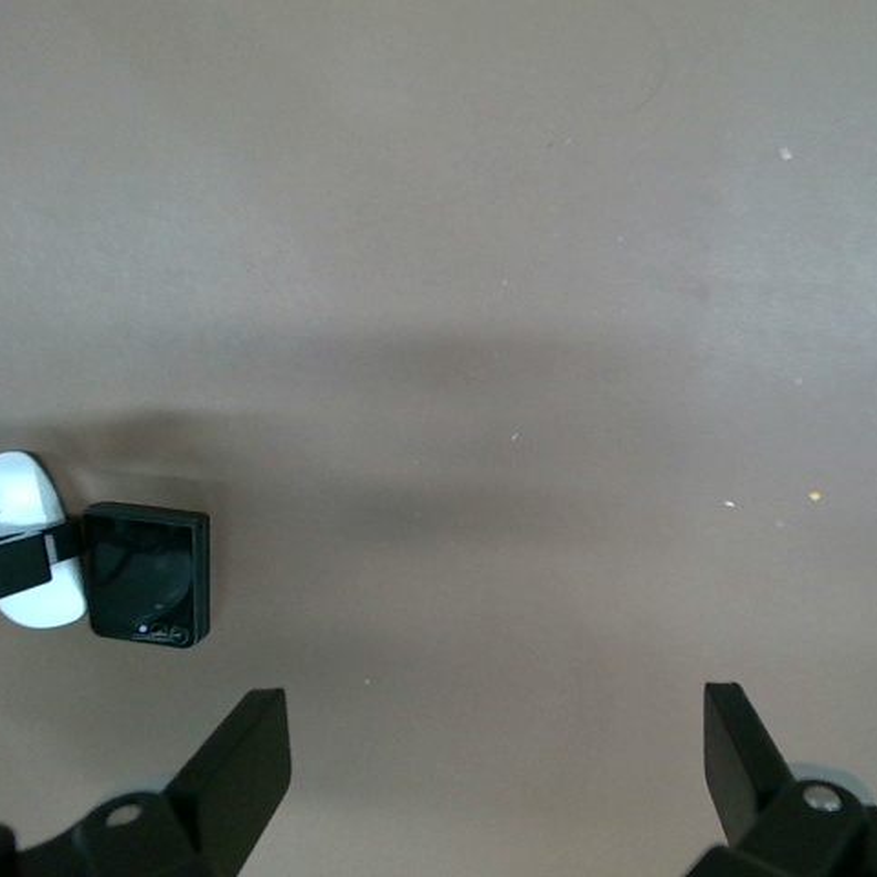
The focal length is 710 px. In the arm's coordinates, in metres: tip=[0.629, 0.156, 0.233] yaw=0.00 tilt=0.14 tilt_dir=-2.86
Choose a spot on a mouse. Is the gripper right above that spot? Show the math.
Mouse: pixel (10, 497)
Going straight down, the gripper lands at: (578, 481)
Error right in the picture: about -0.341 m
Error up in the picture: about -0.010 m
Picture right, in the arm's axes = (cos(yaw), sin(yaw)) = (cos(0.00), sin(0.00)) = (1.000, 0.000)
Picture up, in the arm's axes = (-sin(yaw), cos(yaw)) = (0.000, 1.000)
Move = error right * picture right + error up * picture up = -0.341 * (1.000, 0.000) + (-0.010) * (0.000, 1.000) = (-0.341, -0.010) m
New position = tip + move = (0.629, 0.156) + (-0.341, -0.010) = (0.288, 0.146) m
Length of the move = sqrt((-0.341)^2 + (-0.010)^2) = 0.341 m
Lined up (within 0.02 m)? 0.341 >= 0.02, so no
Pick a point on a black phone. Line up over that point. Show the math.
Black phone: pixel (147, 552)
Going straight down, the gripper lands at: (578, 481)
Error right in the picture: about -0.256 m
Error up in the picture: about -0.043 m
Picture right, in the arm's axes = (cos(yaw), sin(yaw)) = (cos(0.00), sin(0.00)) = (1.000, 0.000)
Picture up, in the arm's axes = (-sin(yaw), cos(yaw)) = (0.000, 1.000)
Move = error right * picture right + error up * picture up = -0.256 * (1.000, 0.000) + (-0.043) * (0.000, 1.000) = (-0.256, -0.043) m
New position = tip + move = (0.629, 0.156) + (-0.256, -0.043) = (0.373, 0.113) m
Length of the move = sqrt((-0.256)^2 + (-0.043)^2) = 0.260 m
Lined up before the move (within 0.02 m)? 0.260 >= 0.02, so no
